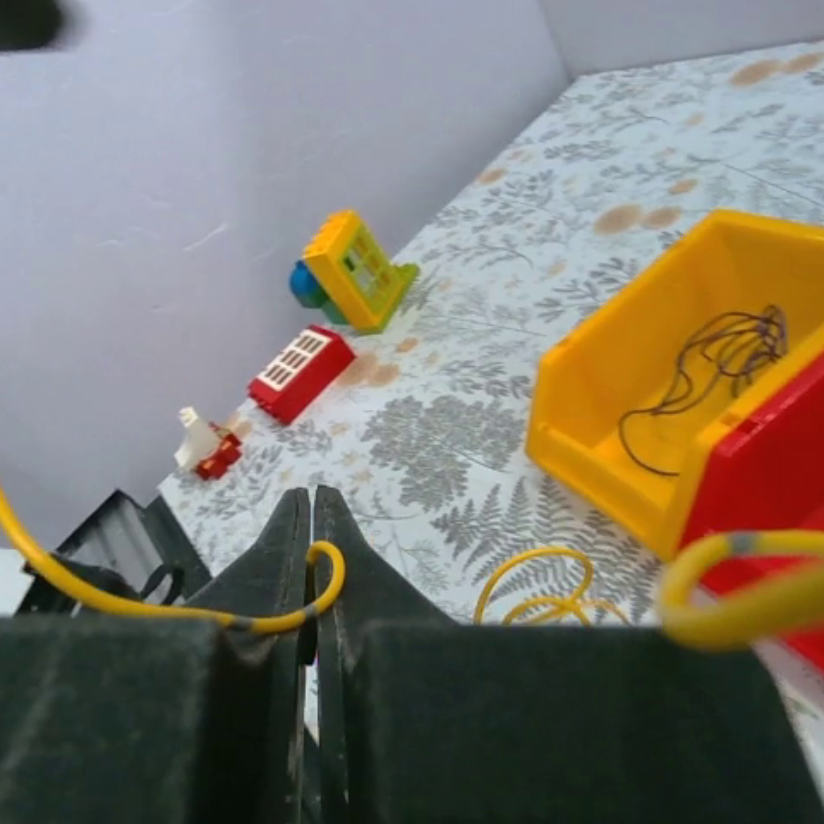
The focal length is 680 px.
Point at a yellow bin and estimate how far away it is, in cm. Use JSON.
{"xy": [740, 261], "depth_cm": 38.5}
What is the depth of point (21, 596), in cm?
40.1
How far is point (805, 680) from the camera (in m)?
0.284
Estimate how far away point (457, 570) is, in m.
0.427
